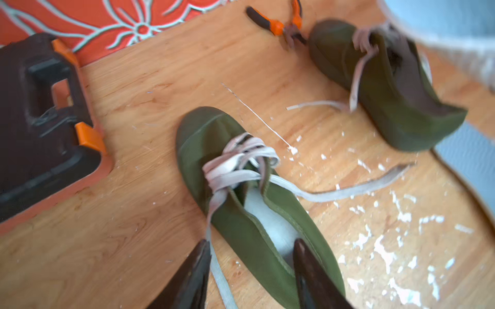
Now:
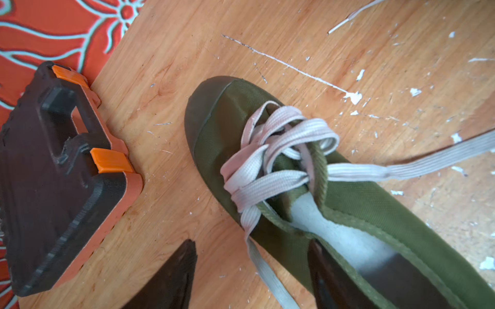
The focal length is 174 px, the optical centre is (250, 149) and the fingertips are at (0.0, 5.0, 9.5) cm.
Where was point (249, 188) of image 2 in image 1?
[226, 176]
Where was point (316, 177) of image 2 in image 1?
[265, 176]
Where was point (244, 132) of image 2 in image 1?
[227, 146]
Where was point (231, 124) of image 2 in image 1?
[217, 139]
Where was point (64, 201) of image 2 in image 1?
[27, 160]
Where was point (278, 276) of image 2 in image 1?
[218, 261]
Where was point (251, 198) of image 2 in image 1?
[226, 181]
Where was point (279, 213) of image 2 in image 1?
[238, 197]
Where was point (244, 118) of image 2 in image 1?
[228, 138]
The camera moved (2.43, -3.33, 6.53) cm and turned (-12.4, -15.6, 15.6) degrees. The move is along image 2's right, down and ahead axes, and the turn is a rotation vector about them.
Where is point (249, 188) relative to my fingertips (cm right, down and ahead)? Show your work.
In image 1: (226, 176)
Lens distortion: small
Corrected for the turn = (226, 176) rotated by (12.4, 15.6, -15.6) degrees = (276, 137)
Shift in y = 137 - 188 = -51 px
Pixels from centre = 137 - 149 = -12 px
Depth = (focal length × move down - pixels from centre × move ahead) / shift = (174 × (-3.33) - (-12) × 6.53) / (-51) = (-579.42 - (-78.36)) / (-51) = -501.06 / (-51) = 9.8 cm
Right of the camera = (x - centre x) × depth / focal length = (249 - 250) × 9.8 / 174 = -0.1 cm
Down from the camera = (y - centre y) × depth / focal length = (188 - 149) × 9.8 / 174 = 2.2 cm
From the fingertips = (right, down, depth) - fingertips = (-0.1, 2.2, 9.8) - (0.0, 5.0, 9.5) = (-0.1, -2.8, 0.3) cm
Between the fingers? no
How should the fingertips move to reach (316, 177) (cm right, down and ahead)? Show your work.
In image 1: (265, 176)
Lens distortion: small
Corrected for the turn = (265, 176) rotated by (12.4, 15.6, -15.6) degrees = (316, 127)
Shift in y = 127 - 177 = -50 px
Pixels from centre = 127 - 149 = -22 px
Depth = (focal length × move down - pixels from centre × move ahead) / shift = (174 × (-3.33) - (-22) × 6.53) / (-50) = (-579.42 - (-143.66)) / (-50) = -435.76 / (-50) = 8.7 cm
Right of the camera = (x - centre x) × depth / focal length = (316 - 250) × 8.7 / 174 = 3.3 cm
Down from the camera = (y - centre y) × depth / focal length = (177 - 149) × 8.7 / 174 = 1.4 cm
From the fingertips = (right, down, depth) - fingertips = (3.3, 1.4, 8.7) - (0.0, 5.0, 9.5) = (3.3, -3.6, -0.8) cm
Between the fingers? no
